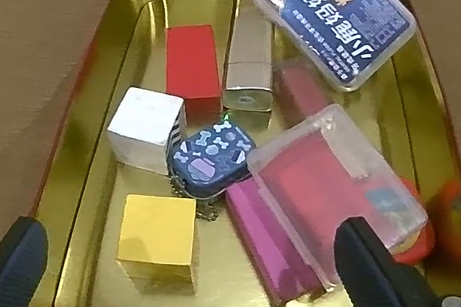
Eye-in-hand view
Prompt: Looking through the back of a transparency of this image, is the silver bar at (248, 60) on the left or right of the silver cube at (144, 127)?
Response: left

Prompt: From the viewpoint of someone looking back toward the camera, is the silver bar at (248, 60) left of the gold cube at (160, 252)?
Response: yes

Prompt: Listing the magenta bar at (271, 245) and the gold cube at (160, 252) by position from left to right, someone accidentally reversed the order. Which ended up first, the magenta bar at (271, 245) or the gold cube at (160, 252)?
Response: the magenta bar

Prompt: Would a rightward swipe starting at the silver cube at (144, 127), as seen by the camera, head toward the magenta bar at (271, 245)?
Response: yes

